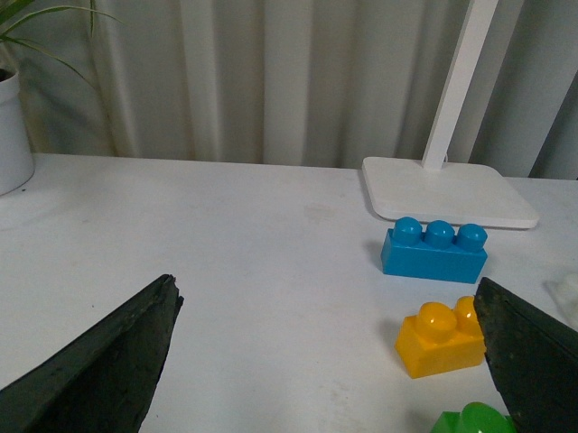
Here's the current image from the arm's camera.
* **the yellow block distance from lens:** 25 centimetres
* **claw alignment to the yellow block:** right 10 centimetres / down 13 centimetres
